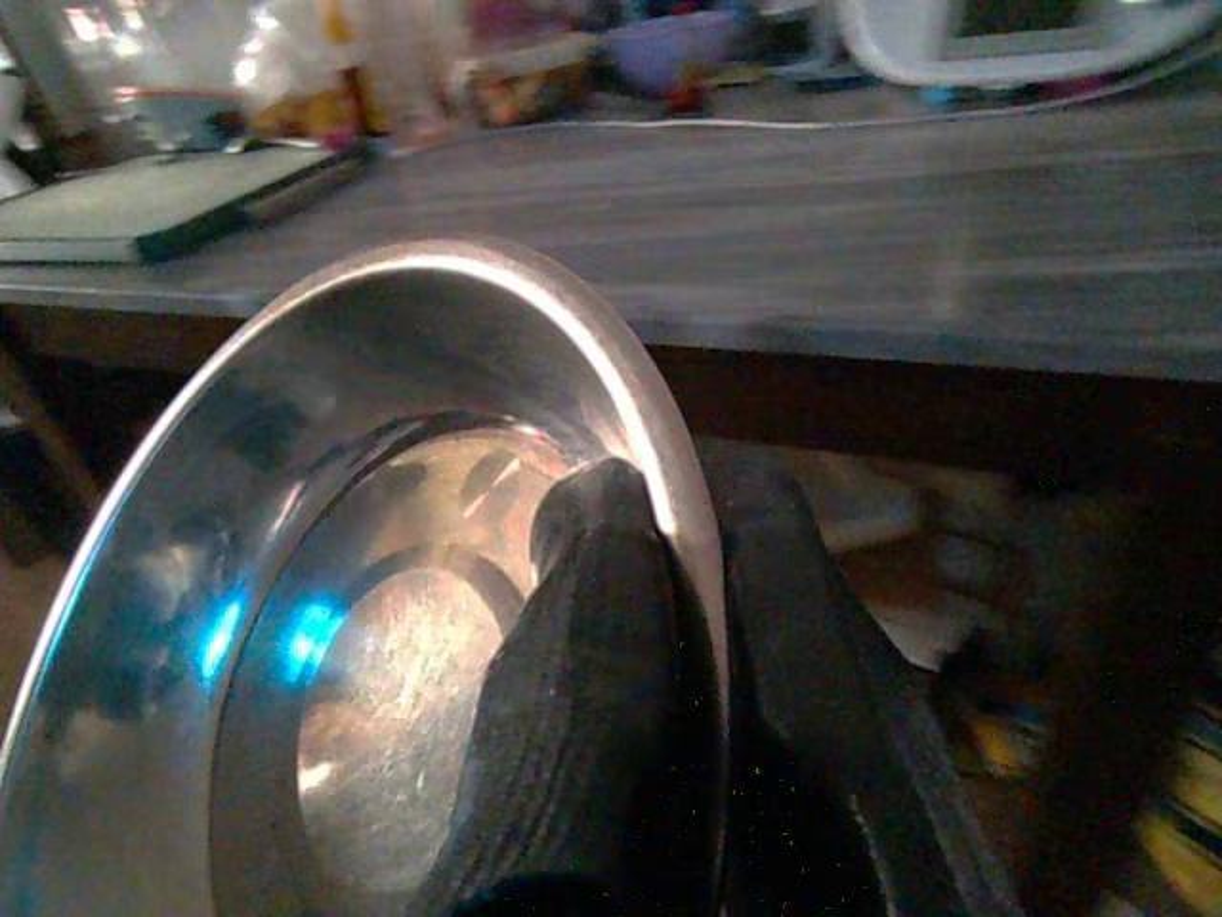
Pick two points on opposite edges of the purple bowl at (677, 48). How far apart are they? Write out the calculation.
Physical span ≈ 12.2 cm
Opposite edges: (620, 68), (734, 30)
Apparent span = √((734 − 620)² + (68 − 30)²) = 120 px
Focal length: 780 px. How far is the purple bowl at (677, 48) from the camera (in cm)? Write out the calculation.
Depth = focal length × physical span ÷ apparent span = 780 × 12.2 ÷ 120 = 79.3 cm
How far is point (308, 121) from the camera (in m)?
0.833
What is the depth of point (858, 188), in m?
0.462
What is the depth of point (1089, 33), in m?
0.524
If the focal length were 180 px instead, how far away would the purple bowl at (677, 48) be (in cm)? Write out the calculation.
Depth = focal length × physical span ÷ apparent span = 180 × 12.2 ÷ 120 = 18.3 cm
